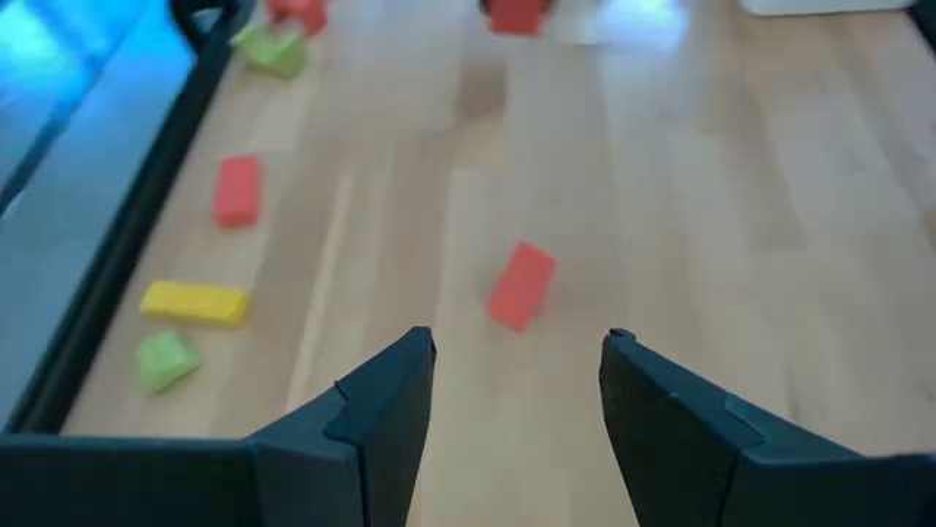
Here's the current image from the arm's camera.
Question: For the green block near (x=167, y=360) to have a larger x coordinate than the red block near (x=518, y=294), which way must the x-axis increase across the image: right or left?
Answer: left

Question: If I tell the robot to shift its gripper rightward in the camera frame, will that help it reach the green block near (x=167, y=360)?
Answer: no

Question: To drag the yellow block near (x=212, y=305) away from the red block near (x=518, y=294), should I pull it rightward in the picture?
Answer: no

